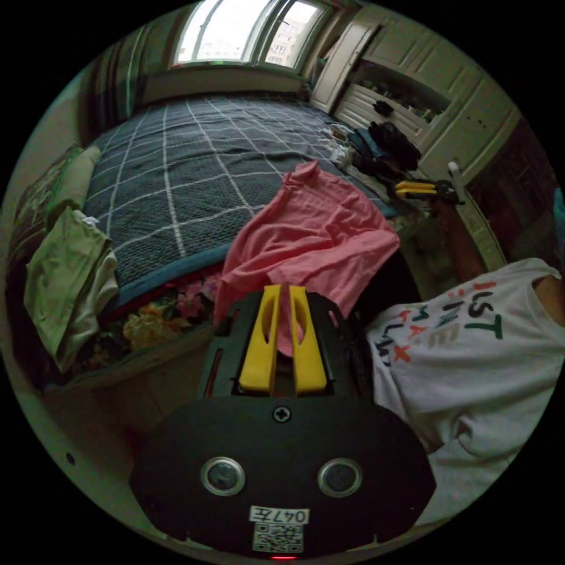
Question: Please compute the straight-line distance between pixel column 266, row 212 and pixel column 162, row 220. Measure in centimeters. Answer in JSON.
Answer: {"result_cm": 25.2}

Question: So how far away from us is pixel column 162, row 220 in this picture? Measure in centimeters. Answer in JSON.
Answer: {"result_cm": 30.0}

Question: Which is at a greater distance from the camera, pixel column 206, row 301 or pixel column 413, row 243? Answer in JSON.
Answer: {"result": "pixel column 413, row 243"}

